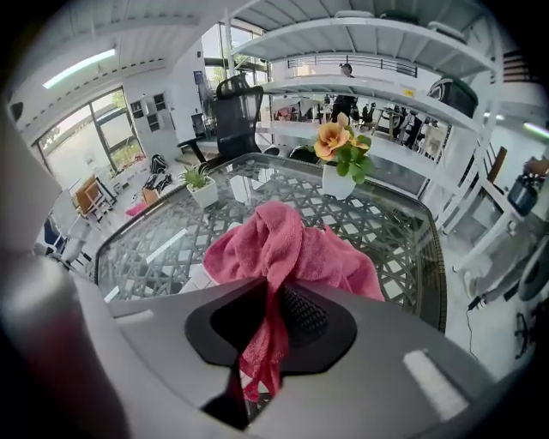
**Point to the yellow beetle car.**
not found

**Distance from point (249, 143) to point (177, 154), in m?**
3.237 meters

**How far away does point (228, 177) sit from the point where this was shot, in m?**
0.372 meters

